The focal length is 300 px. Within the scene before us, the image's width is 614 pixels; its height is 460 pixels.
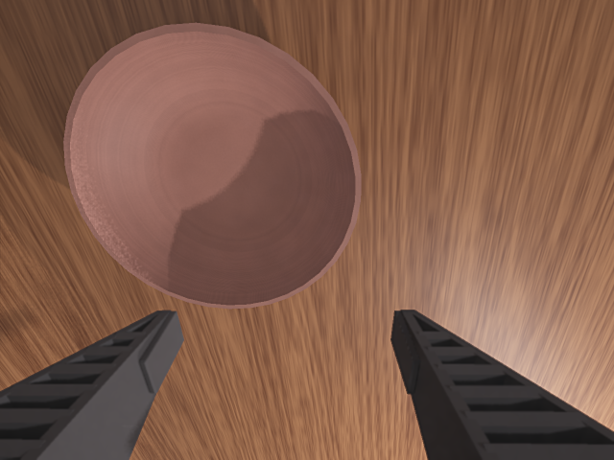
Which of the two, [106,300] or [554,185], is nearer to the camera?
[554,185]

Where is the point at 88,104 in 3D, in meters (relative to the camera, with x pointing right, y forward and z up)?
(-0.103, 0.143, 0.059)

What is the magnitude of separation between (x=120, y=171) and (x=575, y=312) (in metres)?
0.341

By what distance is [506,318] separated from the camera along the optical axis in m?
0.242

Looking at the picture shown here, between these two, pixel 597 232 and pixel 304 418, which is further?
pixel 304 418

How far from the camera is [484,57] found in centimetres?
16.2

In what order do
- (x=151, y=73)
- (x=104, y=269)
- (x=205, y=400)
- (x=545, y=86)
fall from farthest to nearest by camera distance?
1. (x=205, y=400)
2. (x=104, y=269)
3. (x=545, y=86)
4. (x=151, y=73)

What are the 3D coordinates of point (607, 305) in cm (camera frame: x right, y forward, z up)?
(23.4, 23.5, -5.9)

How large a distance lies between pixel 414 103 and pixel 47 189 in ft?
0.777

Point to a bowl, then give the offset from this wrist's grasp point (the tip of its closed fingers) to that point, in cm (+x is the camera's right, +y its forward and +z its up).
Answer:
[212,166], offset (-5.1, 8.5, 7.1)

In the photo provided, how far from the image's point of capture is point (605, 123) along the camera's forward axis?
0.176 metres

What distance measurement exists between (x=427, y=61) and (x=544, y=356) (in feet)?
0.865

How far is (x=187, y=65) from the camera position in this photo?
14.7 centimetres

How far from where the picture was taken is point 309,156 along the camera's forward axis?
0.176 m

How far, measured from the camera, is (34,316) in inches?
9.71

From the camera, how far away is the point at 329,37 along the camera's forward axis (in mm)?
158

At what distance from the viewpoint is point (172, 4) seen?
6.01 inches

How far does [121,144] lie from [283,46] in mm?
103
